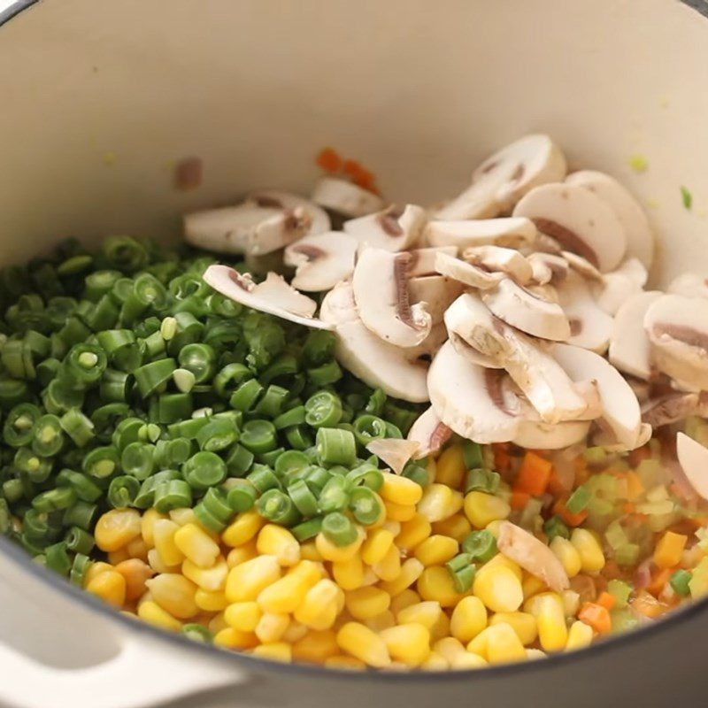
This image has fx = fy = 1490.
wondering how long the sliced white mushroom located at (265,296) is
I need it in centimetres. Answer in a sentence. I'd guess 3 centimetres.
